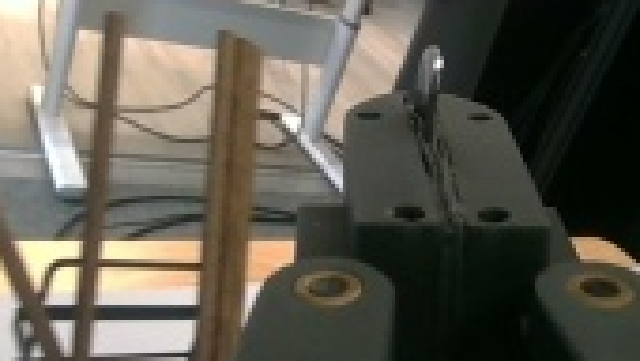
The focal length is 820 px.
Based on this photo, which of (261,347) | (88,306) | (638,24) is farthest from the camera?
(638,24)

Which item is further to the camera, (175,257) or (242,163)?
(175,257)

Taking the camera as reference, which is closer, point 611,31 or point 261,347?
point 261,347

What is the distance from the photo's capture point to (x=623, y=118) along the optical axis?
71.35 inches

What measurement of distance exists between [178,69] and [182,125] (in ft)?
1.359

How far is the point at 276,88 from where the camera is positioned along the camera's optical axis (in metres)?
2.706

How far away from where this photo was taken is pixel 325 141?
2.460 m

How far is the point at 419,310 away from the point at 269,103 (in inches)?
99.20

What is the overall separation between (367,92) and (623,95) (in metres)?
1.330

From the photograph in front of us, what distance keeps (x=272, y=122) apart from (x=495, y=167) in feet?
7.866

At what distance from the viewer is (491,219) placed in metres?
0.092

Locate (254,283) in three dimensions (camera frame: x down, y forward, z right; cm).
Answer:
(7.1, 56.7, -4.5)

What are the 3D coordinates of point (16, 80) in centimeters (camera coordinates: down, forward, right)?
(-26.4, 219.0, -79.8)

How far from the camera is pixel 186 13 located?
206.4 cm

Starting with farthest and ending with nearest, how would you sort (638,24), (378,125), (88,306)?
(638,24) → (88,306) → (378,125)

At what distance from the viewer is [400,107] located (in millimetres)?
133

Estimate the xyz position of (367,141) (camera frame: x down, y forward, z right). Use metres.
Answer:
(-0.006, 0.114, 0.007)

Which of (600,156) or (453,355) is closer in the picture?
(453,355)

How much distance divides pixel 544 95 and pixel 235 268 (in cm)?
179.5

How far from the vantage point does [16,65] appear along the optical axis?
226.6cm

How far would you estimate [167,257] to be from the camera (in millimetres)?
574

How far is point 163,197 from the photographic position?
1924 mm

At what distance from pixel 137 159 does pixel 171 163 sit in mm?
87
